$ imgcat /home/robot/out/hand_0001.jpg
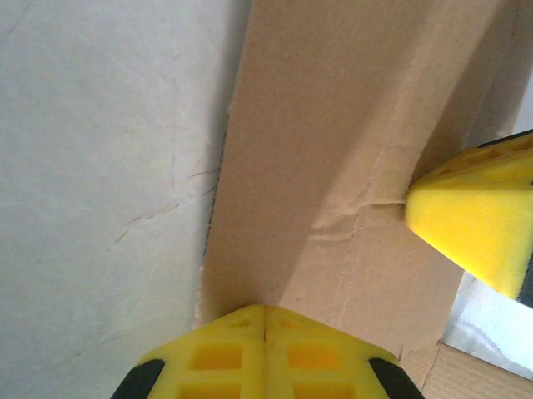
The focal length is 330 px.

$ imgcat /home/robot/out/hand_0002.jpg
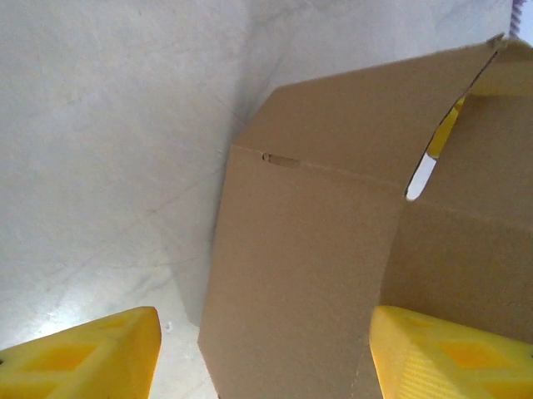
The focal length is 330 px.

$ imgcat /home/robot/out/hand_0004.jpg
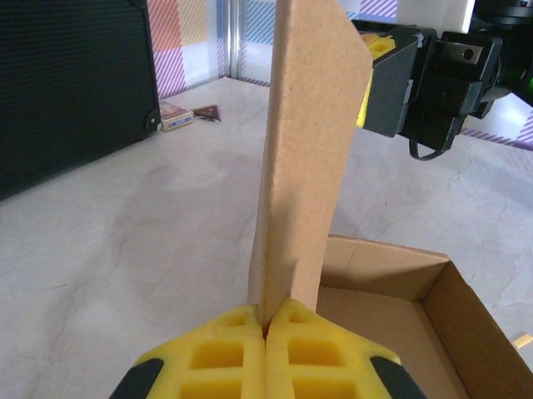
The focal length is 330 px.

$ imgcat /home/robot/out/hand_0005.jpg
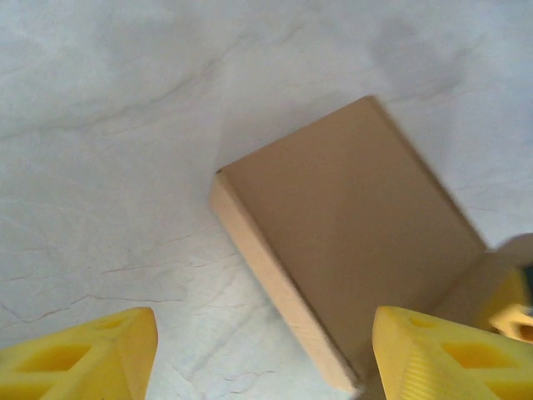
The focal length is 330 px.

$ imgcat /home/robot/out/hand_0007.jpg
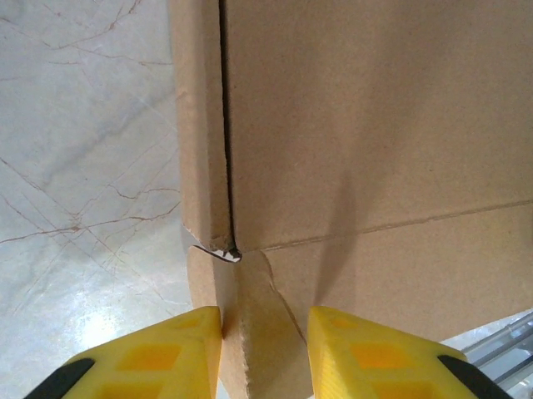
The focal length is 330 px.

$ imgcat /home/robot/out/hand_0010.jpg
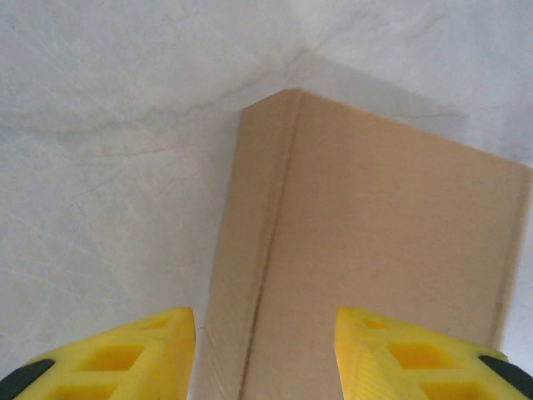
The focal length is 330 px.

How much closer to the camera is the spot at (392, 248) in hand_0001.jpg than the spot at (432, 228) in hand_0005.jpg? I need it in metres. 0.101 m
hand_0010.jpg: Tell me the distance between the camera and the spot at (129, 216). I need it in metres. 0.147 m
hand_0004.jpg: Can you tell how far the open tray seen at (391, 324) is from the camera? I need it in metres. 0.255 m
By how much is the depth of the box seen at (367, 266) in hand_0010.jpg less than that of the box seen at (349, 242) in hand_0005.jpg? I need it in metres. 0.072 m
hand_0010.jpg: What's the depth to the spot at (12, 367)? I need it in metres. 0.136 m
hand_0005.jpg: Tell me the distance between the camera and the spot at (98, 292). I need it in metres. 0.211 m
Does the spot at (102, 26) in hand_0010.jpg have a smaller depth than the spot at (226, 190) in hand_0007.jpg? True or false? false
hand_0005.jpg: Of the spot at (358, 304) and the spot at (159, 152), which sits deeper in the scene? the spot at (159, 152)
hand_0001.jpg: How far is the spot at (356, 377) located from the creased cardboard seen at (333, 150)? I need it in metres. 0.059 m
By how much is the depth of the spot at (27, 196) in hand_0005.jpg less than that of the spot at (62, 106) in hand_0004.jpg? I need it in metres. 0.151 m
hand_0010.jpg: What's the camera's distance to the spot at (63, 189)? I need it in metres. 0.136 m
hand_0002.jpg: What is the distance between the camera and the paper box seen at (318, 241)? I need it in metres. 0.124 m
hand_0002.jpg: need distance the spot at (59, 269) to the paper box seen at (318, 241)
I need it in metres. 0.160 m
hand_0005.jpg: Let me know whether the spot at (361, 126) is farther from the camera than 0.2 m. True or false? true
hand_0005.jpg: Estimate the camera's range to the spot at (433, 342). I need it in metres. 0.069 m
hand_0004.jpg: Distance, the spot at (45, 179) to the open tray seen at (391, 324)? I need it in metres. 0.402 m
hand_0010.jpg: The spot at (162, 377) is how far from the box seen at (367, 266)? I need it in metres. 0.097 m
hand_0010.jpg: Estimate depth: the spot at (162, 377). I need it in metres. 0.066 m
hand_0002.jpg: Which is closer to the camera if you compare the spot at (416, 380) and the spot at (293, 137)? the spot at (416, 380)
